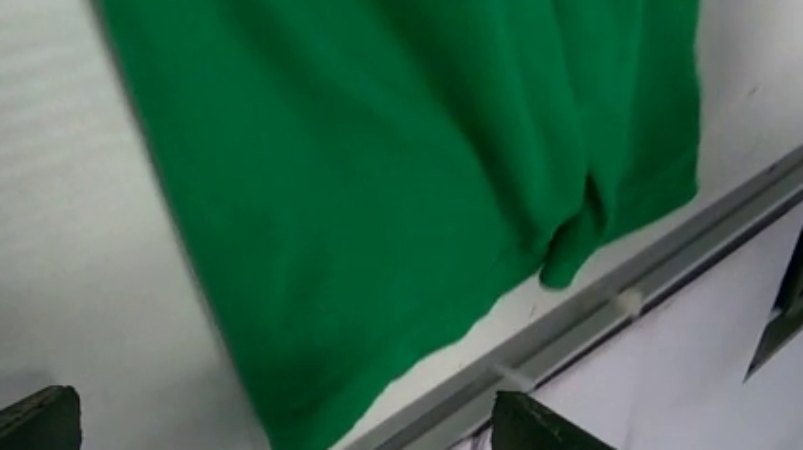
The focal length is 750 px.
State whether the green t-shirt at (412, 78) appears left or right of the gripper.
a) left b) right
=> b) right
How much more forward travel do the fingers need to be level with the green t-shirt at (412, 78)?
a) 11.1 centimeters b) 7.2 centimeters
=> b) 7.2 centimeters
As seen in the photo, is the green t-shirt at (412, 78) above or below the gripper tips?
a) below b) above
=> b) above
